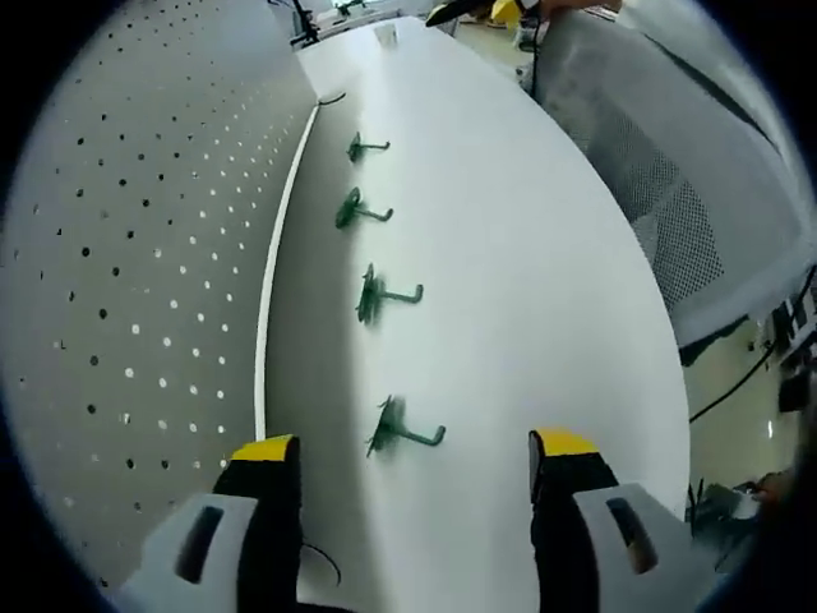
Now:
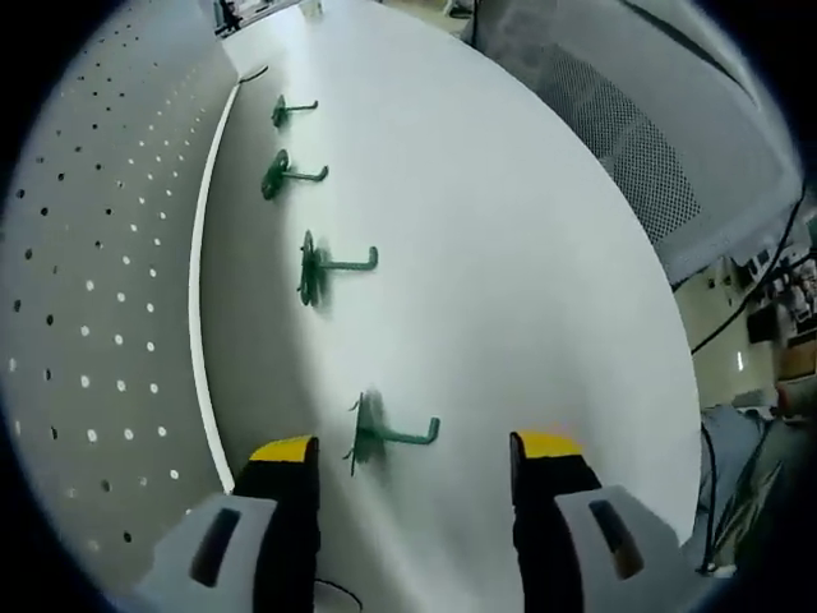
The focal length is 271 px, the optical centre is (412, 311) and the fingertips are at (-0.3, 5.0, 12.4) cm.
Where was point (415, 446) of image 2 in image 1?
[422, 445]
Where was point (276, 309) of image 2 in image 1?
[336, 321]
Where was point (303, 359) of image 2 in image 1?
[351, 363]
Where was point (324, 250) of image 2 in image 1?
[382, 281]
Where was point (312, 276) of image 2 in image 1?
[368, 300]
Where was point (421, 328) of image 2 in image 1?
[449, 354]
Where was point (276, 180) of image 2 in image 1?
[347, 214]
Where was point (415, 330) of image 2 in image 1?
[443, 355]
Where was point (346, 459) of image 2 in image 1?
[367, 443]
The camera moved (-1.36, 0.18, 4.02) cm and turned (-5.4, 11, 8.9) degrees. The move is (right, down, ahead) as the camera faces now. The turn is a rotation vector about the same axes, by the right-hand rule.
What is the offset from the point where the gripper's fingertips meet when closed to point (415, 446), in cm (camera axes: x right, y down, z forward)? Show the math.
Same point in image 1: (422, 445)
Lens distortion: small
With the camera's turn undone = (422, 445) rotated by (5.4, -11, -8.9) degrees = (389, 416)
Disparity in y = 416 - 446 = -30 px
Pixels from centre = 416 - 311 = 105 px
Depth = (focal length × move down - pixels from centre × move ahead) / disparity = (271 × 0.18 - 105 × 4.02) / (-30) = (48.78 - 422.1) / (-30) = -373.32 / (-30) = 12.4 cm
Right of the camera ≈ 0.1 cm
Down from the camera ≈ 6.8 cm
Offset = (right, down, depth) - fingertips = (0.1, 6.8, 12.4) - (-0.3, 5.0, 12.4) = (0.4, 1.8, 0.0) cm
If I closed now, would that point be between the fingertips? maybe
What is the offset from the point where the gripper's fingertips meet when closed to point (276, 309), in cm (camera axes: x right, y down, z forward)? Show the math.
Same point in image 1: (336, 321)
Lens distortion: small
With the camera's turn undone = (336, 321) rotated by (5.4, -11, -8.9) degrees = (277, 312)
Disparity in y = 312 - 309 = 3 px, too small to triangulate
Depth by eye ≈ 15.6 cm
Right of the camera ≈ -8.6 cm
Down from the camera ≈ -0.1 cm
Offset = (right, down, depth) - fingertips = (-8.6, -0.1, 15.6) - (-0.3, 5.0, 12.4) = (-8.3, -5.1, 3.2) cm
If I closed now, would that point be between the fingertips? no
